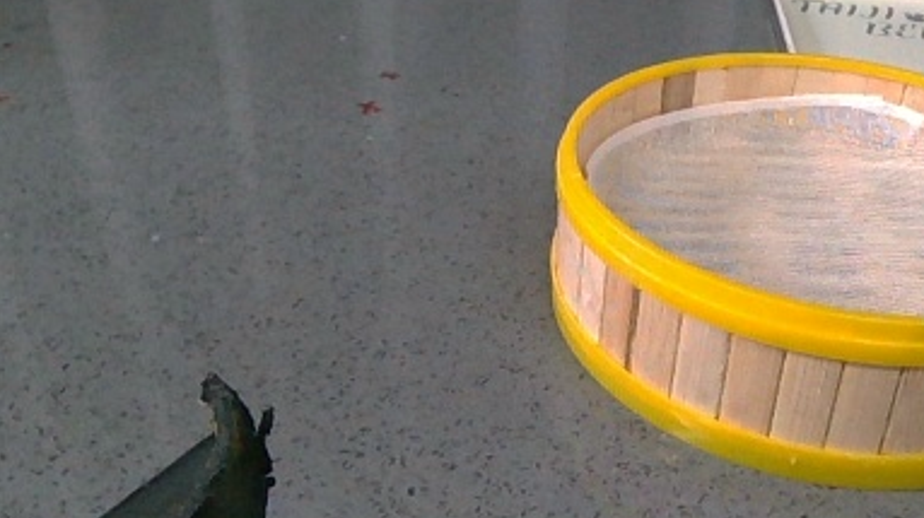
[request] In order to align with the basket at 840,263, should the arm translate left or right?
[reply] Should be right.
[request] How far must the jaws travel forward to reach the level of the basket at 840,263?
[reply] I'd say 247 mm.
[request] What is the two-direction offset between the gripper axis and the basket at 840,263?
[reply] Go 96 mm to the right and 123 mm down.
